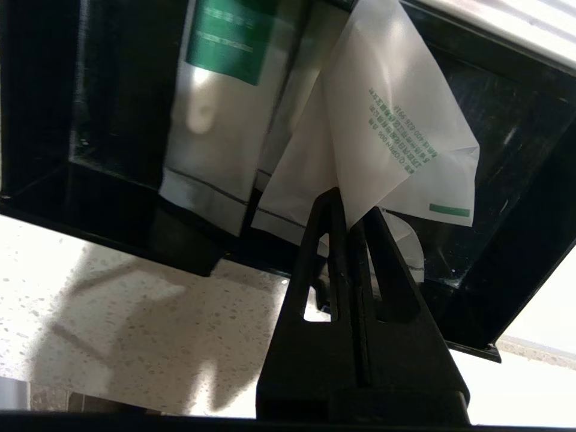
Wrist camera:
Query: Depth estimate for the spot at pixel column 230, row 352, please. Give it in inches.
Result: 9.9
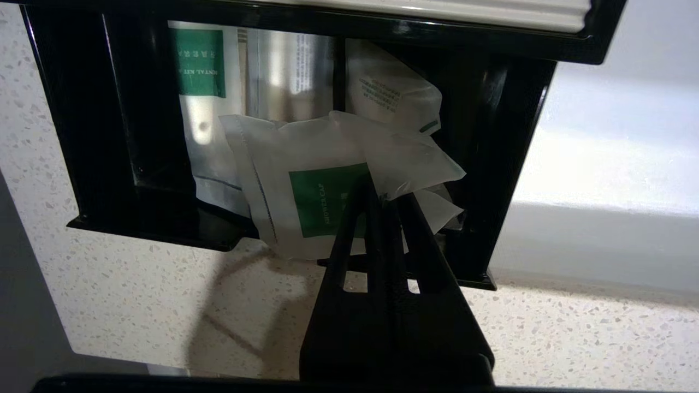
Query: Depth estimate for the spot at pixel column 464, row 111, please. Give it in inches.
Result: 6.7
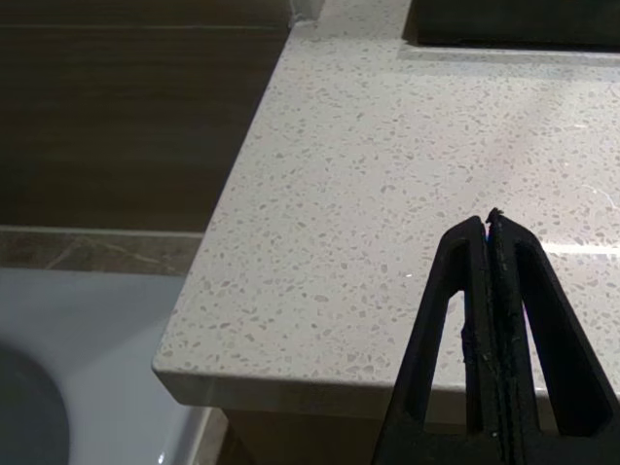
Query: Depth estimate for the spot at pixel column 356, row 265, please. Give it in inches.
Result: 13.5
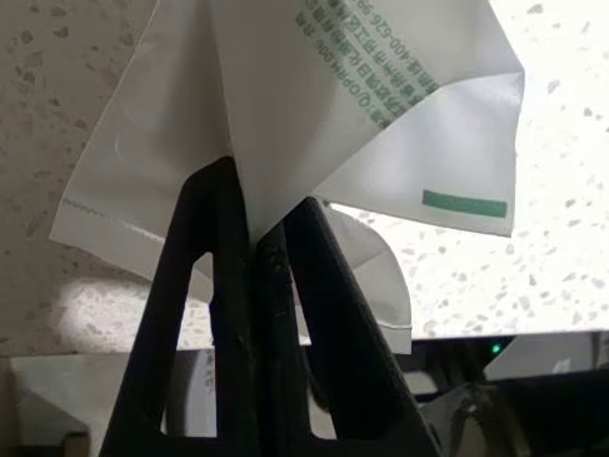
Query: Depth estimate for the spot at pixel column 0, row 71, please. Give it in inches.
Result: 8.1
